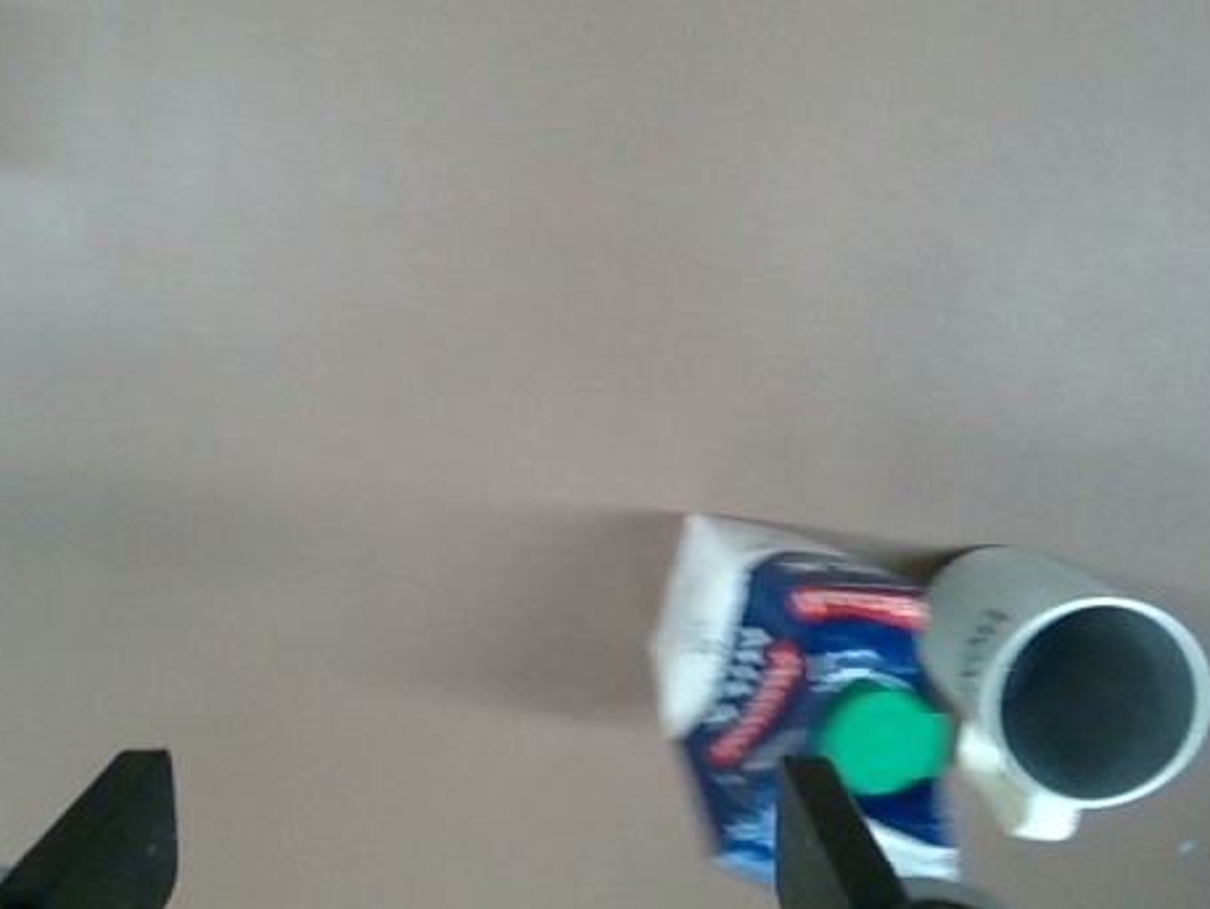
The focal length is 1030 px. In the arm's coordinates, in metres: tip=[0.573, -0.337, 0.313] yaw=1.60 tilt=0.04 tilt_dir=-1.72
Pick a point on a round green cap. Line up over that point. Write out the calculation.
Round green cap: pixel (881, 735)
Spot straight below the gripper: (547, 506)
Gap right in the image ≈ 0.100 m
Gap up in the image ≈ -0.035 m
Image right, in the arm's axes = (cos(yaw), sin(yaw)) = (cos(1.60), sin(1.60)) = (-0.029, 1.000)
Image up, in the arm's axes = (-sin(yaw), cos(yaw)) = (-1.000, -0.029)
Move = gap right · image right + gap up · image up = 0.100 · (-0.029, 1.000) + (-0.035) · (-1.000, -0.029) = (0.032, 0.101) m
New position = tip + move = (0.573, -0.337) + (0.032, 0.101) = (0.605, -0.236) m
Length of the move = √(0.032² + 0.101²) = 0.106 m
Lined up before the move (within 0.02 m)? 0.106 ≥ 0.02, so no
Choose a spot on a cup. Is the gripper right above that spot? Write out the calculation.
Cup: pixel (1097, 706)
Spot straight below the gripper: (547, 506)
Gap right in the image ≈ 0.232 m
Gap up in the image ≈ -0.081 m
Image right, in the arm's axes = (cos(yaw), sin(yaw)) = (cos(1.60), sin(1.60)) = (-0.029, 1.000)
Image up, in the arm's axes = (-sin(yaw), cos(yaw)) = (-1.000, -0.029)
Move = gap right · image right + gap up · image up = 0.232 · (-0.029, 1.000) + (-0.081) · (-1.000, -0.029) = (0.074, 0.234) m
New position = tip + move = (0.573, -0.337) + (0.074, 0.234) = (0.647, -0.103) m
Length of the move = √(0.074² + 0.234²) = 0.245 m
Lined up (within 0.02 m)? 0.245 ≥ 0.02, so no
